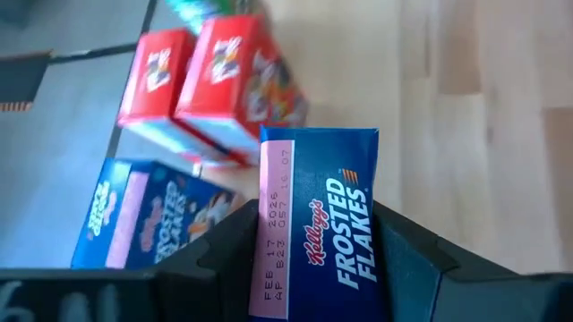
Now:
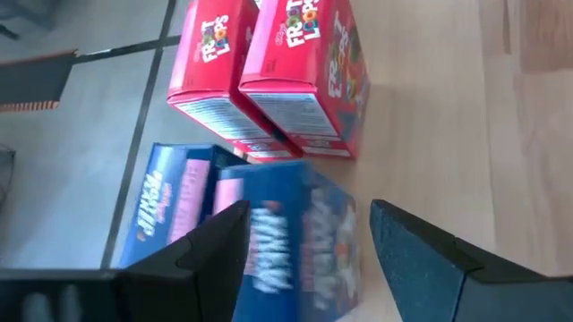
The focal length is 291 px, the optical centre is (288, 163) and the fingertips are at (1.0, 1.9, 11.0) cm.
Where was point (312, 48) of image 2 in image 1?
[232, 83]
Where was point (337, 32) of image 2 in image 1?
[257, 68]
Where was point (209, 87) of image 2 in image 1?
[152, 110]
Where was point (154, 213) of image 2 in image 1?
[101, 216]
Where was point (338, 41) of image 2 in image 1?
[260, 74]
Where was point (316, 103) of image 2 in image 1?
[238, 126]
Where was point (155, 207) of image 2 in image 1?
[103, 211]
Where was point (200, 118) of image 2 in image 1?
[149, 134]
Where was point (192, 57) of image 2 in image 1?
[139, 85]
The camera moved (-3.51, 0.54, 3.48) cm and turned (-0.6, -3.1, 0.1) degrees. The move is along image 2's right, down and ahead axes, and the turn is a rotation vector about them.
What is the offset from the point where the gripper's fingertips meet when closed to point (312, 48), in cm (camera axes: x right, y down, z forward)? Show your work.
Match in image 1: (232, 83)
Lens distortion: small
Without the rotation = (232, 83) rotated by (0.6, 3.1, -0.1) degrees = (248, 81)
Disparity in x = 248 − 312 = -64 px
Pixels from centre = 248 − 288 = -40 px
Depth = (focal length × move right − pixels from centre × move ahead) ÷ disparity = (291 × (-3.51) − (-40) × 3.48) ÷ (-64) = (-1021.41 − (-139.2)) ÷ (-64) = -882.21 ÷ (-64) = 13.8 cm
Right of the camera = (x − centre x) × depth ÷ focal length = (312 − 288) × 13.8 ÷ 291 = 1.1 cm
Down from the camera = (y − centre y) × depth ÷ focal length = (48 − 163) × 13.8 ÷ 291 = -5.5 cm
From the fingertips = (right, down, depth) − fingertips = (1.1, -5.5, 13.8) − (1.0, 1.9, 11.0) = (0.1, -7.4, 2.8) cm
If I closed now, would that point be between the fingertips? no
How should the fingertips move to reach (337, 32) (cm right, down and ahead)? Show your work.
Match in image 1: (257, 68)
Lens distortion: small
Without the rotation = (257, 68) rotated by (0.6, 3.1, -0.1) degrees = (273, 65)
Disparity in x = 273 − 337 = -64 px
Pixels from centre = 273 − 288 = -15 px
Depth = (focal length × move right − pixels from centre × move ahead) ÷ disparity = (291 × (-3.51) − (-15) × 3.48) ÷ (-64) = (-1021.41 − (-52.2)) ÷ (-64) = -969.21 ÷ (-64) = 15.1 cm
Right of the camera = (x − centre x) × depth ÷ focal length = (337 − 288) × 15.1 ÷ 291 = 2.5 cm
Down from the camera = (y − centre y) × depth ÷ focal length = (32 − 163) × 15.1 ÷ 291 = -6.8 cm
From the fingertips = (right, down, depth) − fingertips = (2.5, -6.8, 15.1) − (1.0, 1.9, 11.0) = (1.5, -8.7, 4.1) cm
If I closed now, would that point be between the fingertips? no
